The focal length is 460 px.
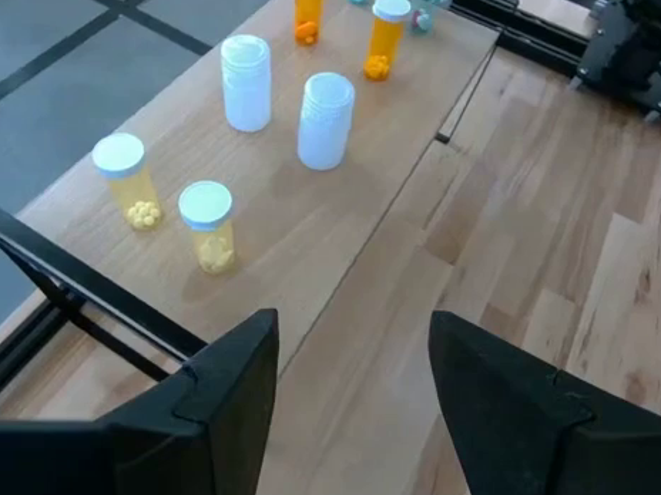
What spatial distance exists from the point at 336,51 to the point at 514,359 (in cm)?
37.0

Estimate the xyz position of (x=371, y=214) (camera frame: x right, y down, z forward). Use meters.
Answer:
(0.027, -0.023, 0.315)

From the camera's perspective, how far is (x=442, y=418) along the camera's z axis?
397 millimetres

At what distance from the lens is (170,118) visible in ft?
1.11

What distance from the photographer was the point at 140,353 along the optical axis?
39.0 cm

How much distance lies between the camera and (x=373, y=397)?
1.311 ft

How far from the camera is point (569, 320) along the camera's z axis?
1.505 ft

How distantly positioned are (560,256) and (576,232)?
0.140 ft

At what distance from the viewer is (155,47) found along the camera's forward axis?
1828mm

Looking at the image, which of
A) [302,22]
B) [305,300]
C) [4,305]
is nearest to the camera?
[305,300]

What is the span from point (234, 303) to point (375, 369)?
0.19 m

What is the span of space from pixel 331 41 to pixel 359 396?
0.31 meters

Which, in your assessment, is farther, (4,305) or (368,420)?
(4,305)

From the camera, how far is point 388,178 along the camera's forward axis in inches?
13.09

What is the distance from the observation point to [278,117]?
1.150 ft

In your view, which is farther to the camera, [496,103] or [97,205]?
[496,103]

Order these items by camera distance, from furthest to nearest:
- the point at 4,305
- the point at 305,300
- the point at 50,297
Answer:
the point at 4,305
the point at 50,297
the point at 305,300

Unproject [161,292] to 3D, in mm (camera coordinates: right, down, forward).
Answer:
(-100, 27, 270)

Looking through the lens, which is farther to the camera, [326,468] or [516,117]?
[516,117]

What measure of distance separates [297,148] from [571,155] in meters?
0.41

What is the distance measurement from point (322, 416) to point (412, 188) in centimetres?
26.7

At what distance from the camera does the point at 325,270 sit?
29.0 centimetres

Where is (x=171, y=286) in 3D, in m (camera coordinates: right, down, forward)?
(-0.095, 0.023, 0.273)
